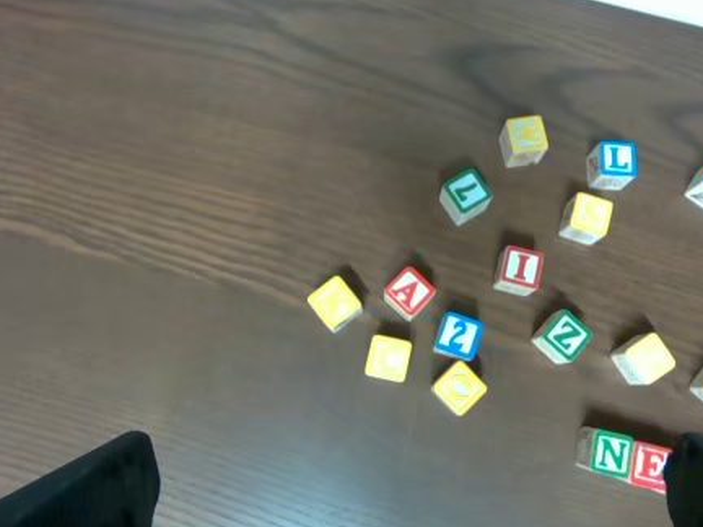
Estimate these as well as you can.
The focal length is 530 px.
the green-faced cube seen at <560, 340> fingertip range = 12.9 inches
the yellow block seen at <459, 387> fingertip range = 11.9 inches
